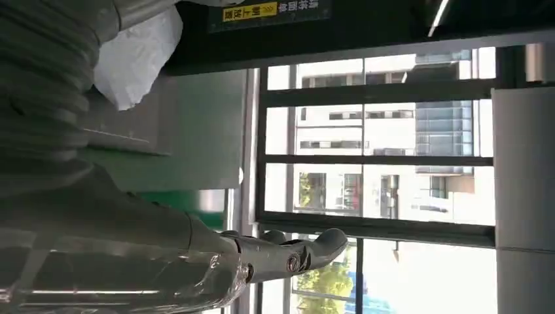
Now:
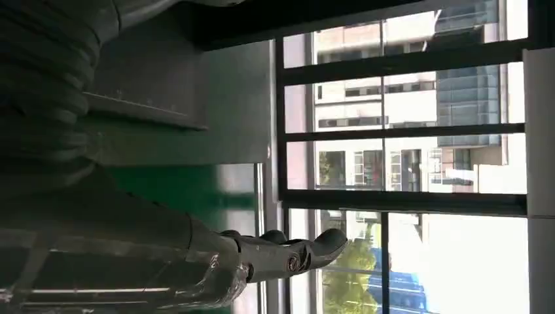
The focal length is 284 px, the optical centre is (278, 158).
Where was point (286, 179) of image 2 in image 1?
[264, 200]
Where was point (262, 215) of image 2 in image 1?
hidden
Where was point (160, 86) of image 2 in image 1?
[118, 111]
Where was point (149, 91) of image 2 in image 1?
[105, 117]
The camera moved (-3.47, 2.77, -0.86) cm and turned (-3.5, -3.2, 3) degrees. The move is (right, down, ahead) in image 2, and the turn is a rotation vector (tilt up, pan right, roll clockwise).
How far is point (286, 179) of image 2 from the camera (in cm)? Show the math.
Match in image 1: (264, 200)
Lens distortion: small
Corrected for the turn = (264, 200) rotated by (3.5, 3.2, -3) degrees = (282, 183)
Disparity in x = 282 − 286 = -4 px, too small to triangulate
Estimated depth ≈ 282.1 cm
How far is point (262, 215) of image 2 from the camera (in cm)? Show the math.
Match in image 1: hidden, so can't triangulate
Estimated depth ≈ 97.4 cm
